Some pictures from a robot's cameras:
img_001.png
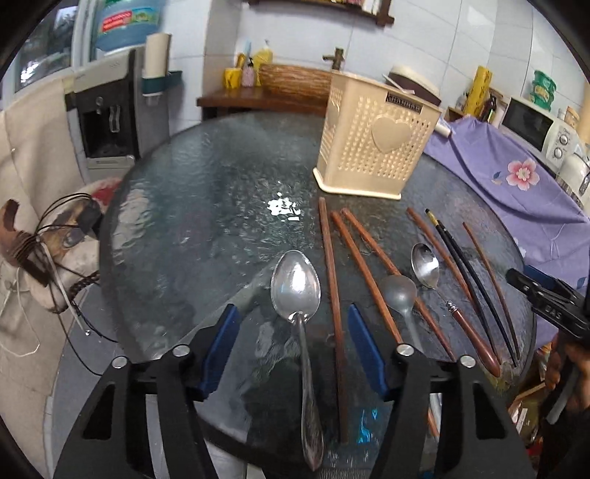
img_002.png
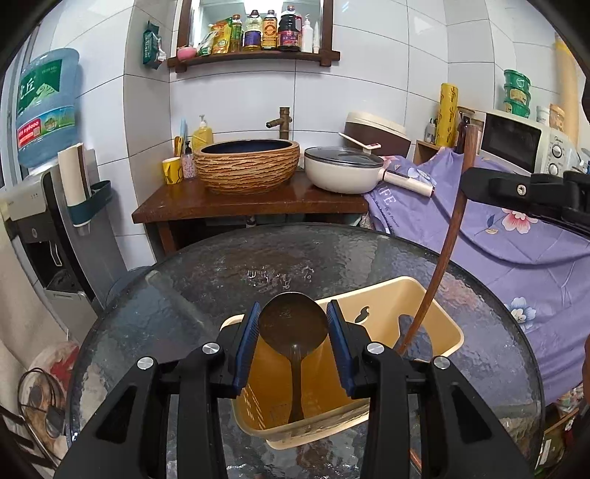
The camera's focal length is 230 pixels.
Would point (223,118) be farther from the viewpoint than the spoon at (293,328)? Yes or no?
Yes.
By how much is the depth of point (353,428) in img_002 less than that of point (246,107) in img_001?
54.0 cm.
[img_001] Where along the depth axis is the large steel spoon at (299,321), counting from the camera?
~16.2 cm.
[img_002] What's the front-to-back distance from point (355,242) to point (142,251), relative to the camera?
~26.4 cm.
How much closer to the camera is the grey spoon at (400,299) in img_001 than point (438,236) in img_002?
45.2 cm.
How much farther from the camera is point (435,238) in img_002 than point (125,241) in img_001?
44.9 cm.
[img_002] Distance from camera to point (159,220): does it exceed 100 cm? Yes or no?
No.
